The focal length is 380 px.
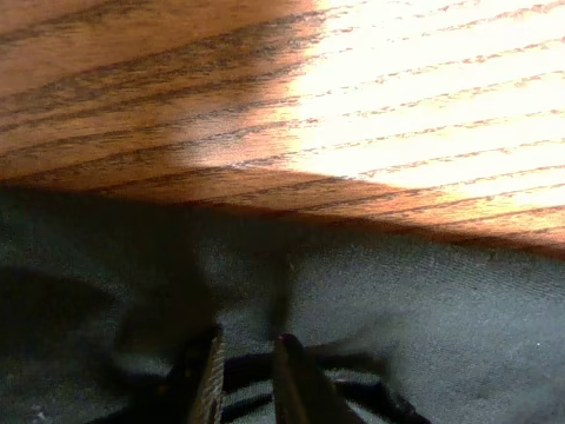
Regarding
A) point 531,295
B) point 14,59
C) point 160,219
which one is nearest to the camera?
point 14,59

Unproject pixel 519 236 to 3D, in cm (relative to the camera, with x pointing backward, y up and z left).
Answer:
(-10.6, -0.6, -6.3)

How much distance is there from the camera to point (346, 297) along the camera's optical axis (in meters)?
0.103

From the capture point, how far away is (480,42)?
2.89 inches

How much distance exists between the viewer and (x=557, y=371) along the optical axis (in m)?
0.129

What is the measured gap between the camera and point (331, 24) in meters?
0.068

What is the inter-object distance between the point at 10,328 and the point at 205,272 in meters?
0.054

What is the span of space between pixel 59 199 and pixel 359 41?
7.0 centimetres

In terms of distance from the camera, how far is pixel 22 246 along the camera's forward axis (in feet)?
0.271

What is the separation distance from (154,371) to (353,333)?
0.058 metres

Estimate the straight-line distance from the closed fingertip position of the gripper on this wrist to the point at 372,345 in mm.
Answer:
41

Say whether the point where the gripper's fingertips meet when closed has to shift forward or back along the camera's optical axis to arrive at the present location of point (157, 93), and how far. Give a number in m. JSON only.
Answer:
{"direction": "back", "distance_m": 0.023}

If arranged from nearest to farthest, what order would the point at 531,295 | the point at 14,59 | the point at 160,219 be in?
1. the point at 14,59
2. the point at 160,219
3. the point at 531,295

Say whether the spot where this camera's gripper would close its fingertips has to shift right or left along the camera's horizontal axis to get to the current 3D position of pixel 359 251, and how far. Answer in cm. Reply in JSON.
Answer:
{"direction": "right", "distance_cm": 2.8}

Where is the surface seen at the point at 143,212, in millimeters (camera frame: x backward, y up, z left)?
(-85, 0, 32)

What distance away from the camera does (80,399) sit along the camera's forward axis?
107 mm

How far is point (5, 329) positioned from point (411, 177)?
0.356ft

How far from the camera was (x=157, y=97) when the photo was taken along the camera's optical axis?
0.072 m

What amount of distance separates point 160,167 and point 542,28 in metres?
0.078

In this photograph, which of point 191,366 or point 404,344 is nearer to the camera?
point 191,366

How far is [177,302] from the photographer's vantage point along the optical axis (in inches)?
3.82

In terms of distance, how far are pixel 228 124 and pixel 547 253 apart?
0.317 feet

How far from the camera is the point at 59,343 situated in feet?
0.318

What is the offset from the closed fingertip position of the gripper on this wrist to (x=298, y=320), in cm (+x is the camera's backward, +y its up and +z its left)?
(-1.1, 0.4, -1.3)

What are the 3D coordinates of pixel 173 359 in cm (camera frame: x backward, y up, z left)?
(-10.5, -4.2, 3.1)
